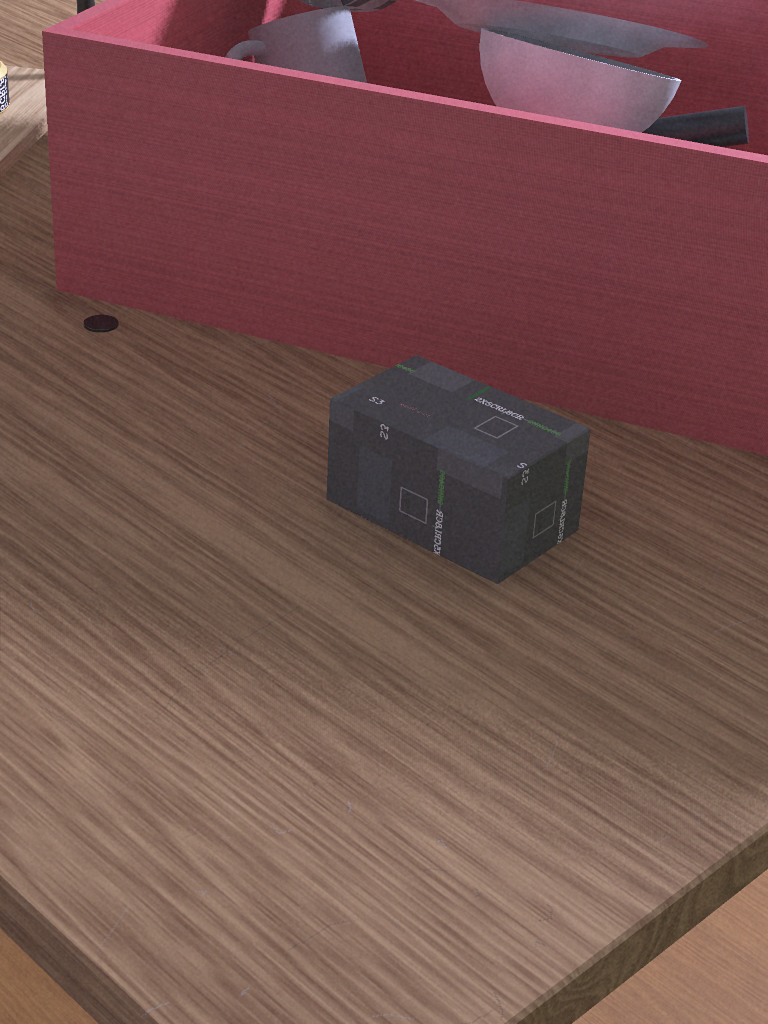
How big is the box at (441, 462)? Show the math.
Actual size ≈ 14.0 cm
Endpoints: (329, 415), (578, 520)
Size in pixels = sqrt((578 - 329)^2 + (520 - 415)^2) = 270 px
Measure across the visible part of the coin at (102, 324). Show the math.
Actual size ≈ 2.2 cm
Endpoints: (83, 324), (118, 324)
Size in pixels = 118 - 83 = 35 px
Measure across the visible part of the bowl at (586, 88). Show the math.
Actual size ≈ 12.2 cm
Endpoints: (481, 64), (666, 107)
Size in pixels = sqrt((666 - 481)^2 + (107 - 64)^2) = 190 px
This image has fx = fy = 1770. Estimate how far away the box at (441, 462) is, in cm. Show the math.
Depth = focal length * actual size / size in pixels = 1770 * 14.0 / 270 = 91.8 cm
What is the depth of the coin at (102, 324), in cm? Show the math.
Depth = focal length * actual size / size in pixels = 1770 * 2.2 / 35 = 111.3 cm
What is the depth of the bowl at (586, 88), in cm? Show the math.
Depth = focal length * actual size / size in pixels = 1770 * 12.2 / 190 = 113.7 cm
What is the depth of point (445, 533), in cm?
89.3
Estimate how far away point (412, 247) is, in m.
1.031
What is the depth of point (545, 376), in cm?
103.8
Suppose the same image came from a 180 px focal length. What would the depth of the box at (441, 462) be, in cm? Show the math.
Depth = focal length * actual size / size in pixels = 180 * 14.0 / 270 = 9.3 cm
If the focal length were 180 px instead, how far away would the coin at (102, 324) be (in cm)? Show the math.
Depth = focal length * actual size / size in pixels = 180 * 2.2 / 35 = 11.3 cm
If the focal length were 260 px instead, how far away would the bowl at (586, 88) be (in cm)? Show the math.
Depth = focal length * actual size / size in pixels = 260 * 12.2 / 190 = 16.7 cm
